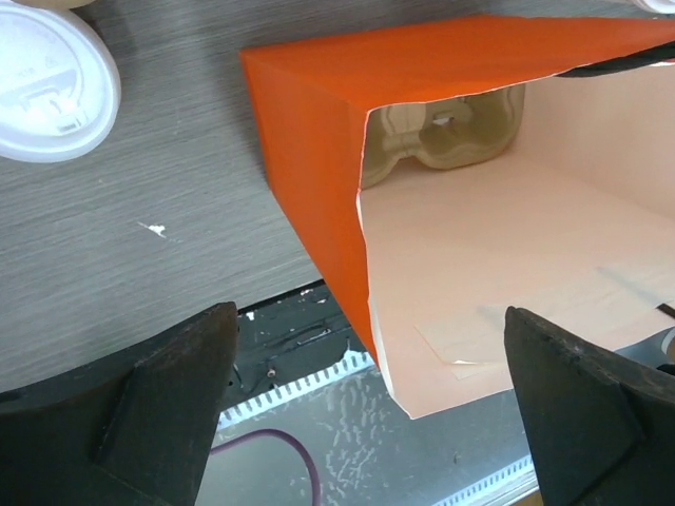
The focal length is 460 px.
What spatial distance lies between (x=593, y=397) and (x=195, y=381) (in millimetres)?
91

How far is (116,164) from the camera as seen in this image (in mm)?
349

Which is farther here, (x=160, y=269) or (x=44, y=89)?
(x=160, y=269)

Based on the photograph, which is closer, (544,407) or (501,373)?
(544,407)

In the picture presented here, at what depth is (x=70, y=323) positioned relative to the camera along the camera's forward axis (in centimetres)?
39.4

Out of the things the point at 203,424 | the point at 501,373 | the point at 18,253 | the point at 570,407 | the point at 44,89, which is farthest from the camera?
the point at 18,253

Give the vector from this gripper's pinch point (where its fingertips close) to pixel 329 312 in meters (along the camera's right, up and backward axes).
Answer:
(-0.018, -0.042, -0.320)

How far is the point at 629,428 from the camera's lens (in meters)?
0.07

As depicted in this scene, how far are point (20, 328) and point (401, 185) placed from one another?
32.9 cm

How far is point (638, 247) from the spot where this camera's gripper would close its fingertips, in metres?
0.19

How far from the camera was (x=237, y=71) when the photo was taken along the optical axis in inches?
13.52

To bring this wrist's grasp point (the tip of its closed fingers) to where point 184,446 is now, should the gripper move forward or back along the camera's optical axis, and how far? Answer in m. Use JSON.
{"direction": "back", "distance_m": 0.038}

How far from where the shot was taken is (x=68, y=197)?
350 mm

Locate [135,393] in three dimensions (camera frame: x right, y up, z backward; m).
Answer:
(-0.038, -0.026, -0.089)

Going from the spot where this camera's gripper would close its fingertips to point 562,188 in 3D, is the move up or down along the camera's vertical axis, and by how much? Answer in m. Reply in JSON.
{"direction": "up", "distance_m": 0.067}

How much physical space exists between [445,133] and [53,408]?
37.5 cm

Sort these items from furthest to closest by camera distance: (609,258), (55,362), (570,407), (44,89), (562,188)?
(55,362), (562,188), (44,89), (609,258), (570,407)

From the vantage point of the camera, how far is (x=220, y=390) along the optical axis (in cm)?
13.6

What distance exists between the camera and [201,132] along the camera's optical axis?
0.35 m

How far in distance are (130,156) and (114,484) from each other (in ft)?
1.02

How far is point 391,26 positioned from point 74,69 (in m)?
0.22

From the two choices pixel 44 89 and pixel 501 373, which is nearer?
pixel 501 373

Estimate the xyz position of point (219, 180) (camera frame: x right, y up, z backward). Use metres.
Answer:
(-0.093, 0.058, -0.377)

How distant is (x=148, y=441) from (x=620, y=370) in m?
0.09

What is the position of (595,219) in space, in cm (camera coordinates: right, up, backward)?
(16.5, 2.1, -27.7)

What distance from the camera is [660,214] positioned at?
0.26 metres

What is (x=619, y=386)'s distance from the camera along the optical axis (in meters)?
0.07
